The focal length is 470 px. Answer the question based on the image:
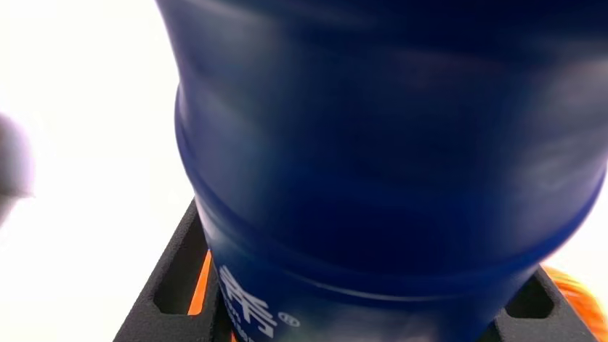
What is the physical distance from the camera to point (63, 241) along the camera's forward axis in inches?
17.89

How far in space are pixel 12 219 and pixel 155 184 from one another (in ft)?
0.599

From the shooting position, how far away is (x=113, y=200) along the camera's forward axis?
0.445 m

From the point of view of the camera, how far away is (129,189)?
1.397 feet

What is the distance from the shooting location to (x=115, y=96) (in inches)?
14.11

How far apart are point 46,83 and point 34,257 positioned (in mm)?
174

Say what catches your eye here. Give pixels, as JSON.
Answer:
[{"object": "navy cap", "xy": [391, 107]}]

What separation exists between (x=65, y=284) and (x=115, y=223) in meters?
0.077

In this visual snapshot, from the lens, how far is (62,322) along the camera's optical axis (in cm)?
38.6

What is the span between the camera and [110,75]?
1.155 ft

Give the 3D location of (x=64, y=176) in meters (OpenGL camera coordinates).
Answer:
(-0.227, -0.005, -0.440)

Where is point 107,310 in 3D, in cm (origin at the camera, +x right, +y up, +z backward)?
(-17.1, -12.1, -39.9)

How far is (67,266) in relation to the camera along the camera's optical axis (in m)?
0.432

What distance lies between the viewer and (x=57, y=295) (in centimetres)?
40.7
